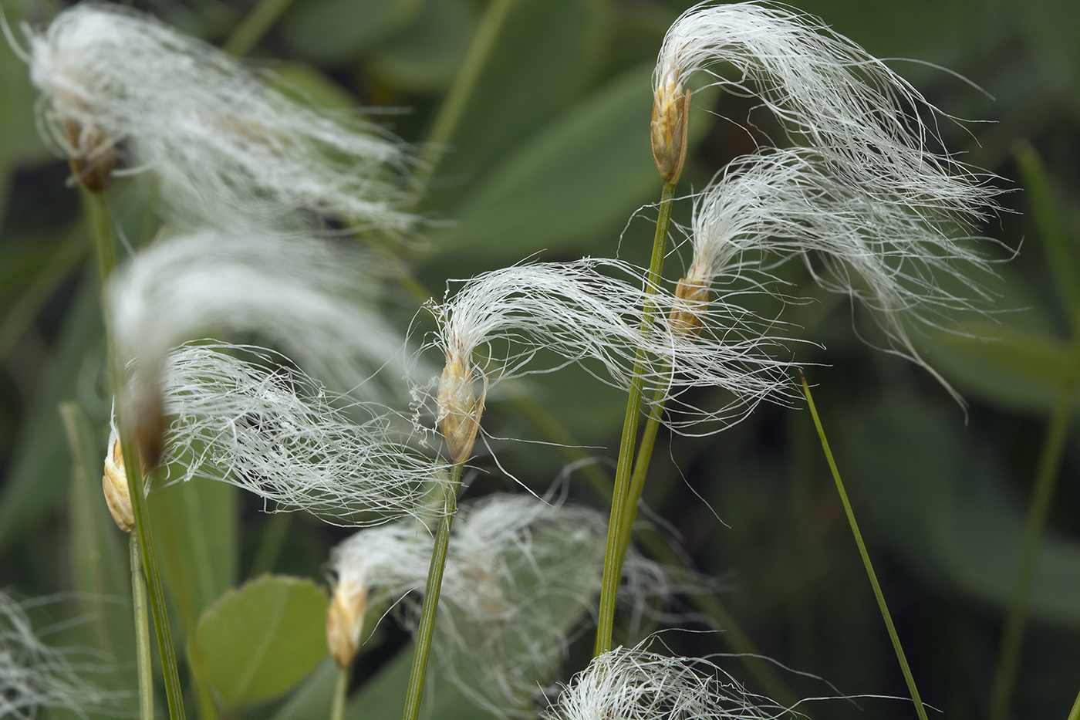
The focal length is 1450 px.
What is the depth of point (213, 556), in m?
0.110
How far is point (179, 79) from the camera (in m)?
0.103
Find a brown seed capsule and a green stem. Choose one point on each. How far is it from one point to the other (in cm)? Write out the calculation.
Brown seed capsule: pixel (459, 407), depth ~ 7.4 cm
Green stem: pixel (629, 440), depth ~ 7.6 cm
Gap in the image plane ~ 0.9 cm
Depth gap = 7.6 - 7.4 = 0.2 cm
Total distance = sqrt(gap in the image plane**2 + depth gap**2) = sqrt(0.9**2 + 0.2**2) = 0.9 cm
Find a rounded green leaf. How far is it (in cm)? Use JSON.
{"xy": [262, 638], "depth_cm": 9.6}
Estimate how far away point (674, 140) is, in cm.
7.8
